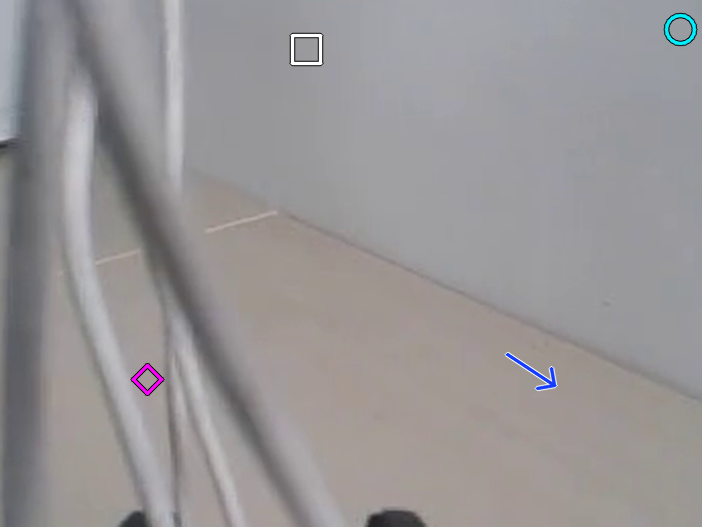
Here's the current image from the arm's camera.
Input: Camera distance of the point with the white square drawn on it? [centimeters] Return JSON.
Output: {"result_cm": 77.2}
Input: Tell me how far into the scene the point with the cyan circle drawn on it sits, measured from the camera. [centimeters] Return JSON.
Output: {"result_cm": 51.2}
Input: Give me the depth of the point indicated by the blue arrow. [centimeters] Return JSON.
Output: {"result_cm": 59.2}
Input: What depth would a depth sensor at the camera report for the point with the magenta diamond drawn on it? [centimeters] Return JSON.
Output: {"result_cm": 61.1}
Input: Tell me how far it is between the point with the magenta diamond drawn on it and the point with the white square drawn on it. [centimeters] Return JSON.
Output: {"result_cm": 29.9}
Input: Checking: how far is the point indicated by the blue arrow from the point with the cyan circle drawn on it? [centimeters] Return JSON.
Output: {"result_cm": 20.5}
